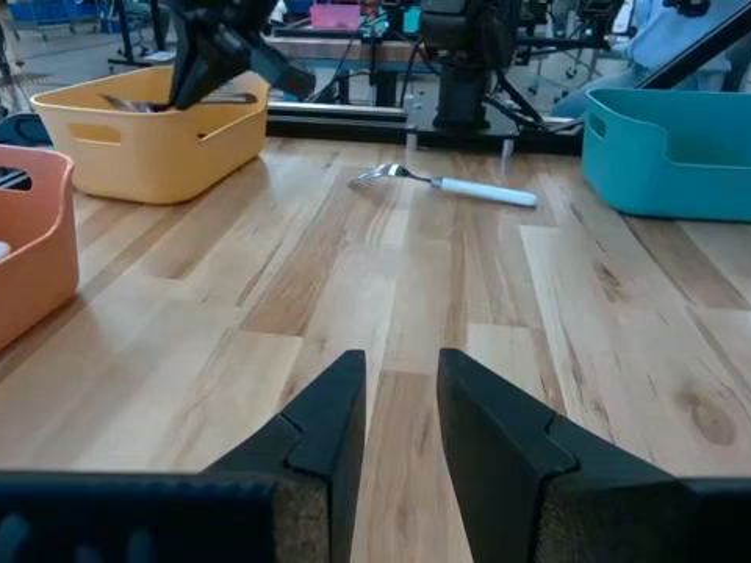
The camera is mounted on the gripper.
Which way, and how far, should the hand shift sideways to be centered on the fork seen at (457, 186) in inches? 2.9 to the right
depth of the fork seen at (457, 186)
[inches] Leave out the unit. 17.9
